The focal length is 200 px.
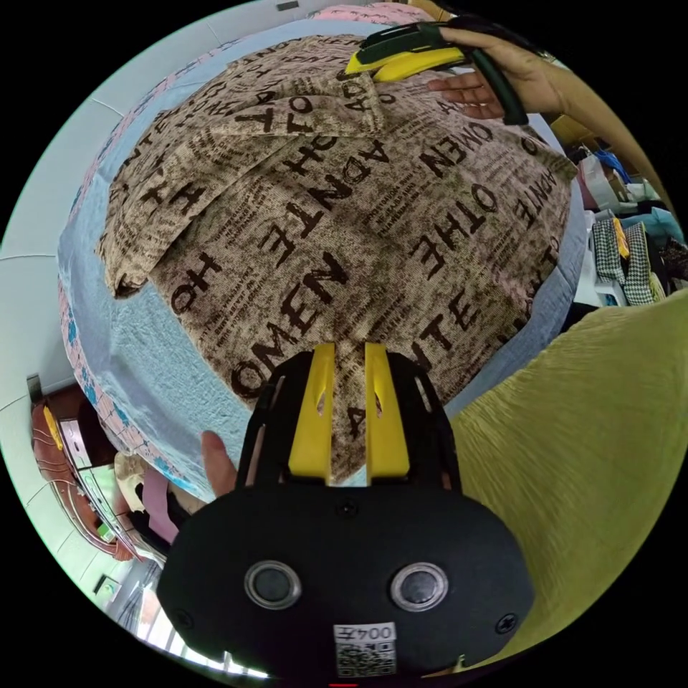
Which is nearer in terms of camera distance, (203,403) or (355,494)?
(355,494)

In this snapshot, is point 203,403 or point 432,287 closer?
point 432,287

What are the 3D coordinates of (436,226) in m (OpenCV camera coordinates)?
(0.118, -0.158, 0.216)

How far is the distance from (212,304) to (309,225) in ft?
0.525

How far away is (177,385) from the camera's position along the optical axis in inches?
10.48

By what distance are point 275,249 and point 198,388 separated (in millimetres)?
238

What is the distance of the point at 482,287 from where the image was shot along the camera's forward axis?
228mm

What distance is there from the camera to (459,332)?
24.0cm

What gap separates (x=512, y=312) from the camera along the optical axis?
0.721 ft

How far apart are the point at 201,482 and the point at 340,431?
1.016 feet

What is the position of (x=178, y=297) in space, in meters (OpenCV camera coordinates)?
(-0.221, -0.070, 0.209)

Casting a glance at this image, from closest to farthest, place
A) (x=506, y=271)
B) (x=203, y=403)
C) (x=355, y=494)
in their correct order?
(x=355, y=494) → (x=506, y=271) → (x=203, y=403)

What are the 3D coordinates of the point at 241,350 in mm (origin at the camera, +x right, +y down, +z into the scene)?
(-136, 1, 245)

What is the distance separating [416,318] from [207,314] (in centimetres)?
26.7

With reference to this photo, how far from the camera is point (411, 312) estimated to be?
0.778 ft

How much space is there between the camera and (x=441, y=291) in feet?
0.759

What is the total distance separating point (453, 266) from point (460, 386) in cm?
15.8

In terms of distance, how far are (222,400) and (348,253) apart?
0.274m

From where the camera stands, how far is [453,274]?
22.7cm

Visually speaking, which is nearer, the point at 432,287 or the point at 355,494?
the point at 355,494

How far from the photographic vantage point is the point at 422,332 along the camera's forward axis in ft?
0.786

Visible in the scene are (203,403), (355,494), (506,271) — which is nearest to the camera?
(355,494)

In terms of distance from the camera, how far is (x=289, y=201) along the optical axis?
20.8cm
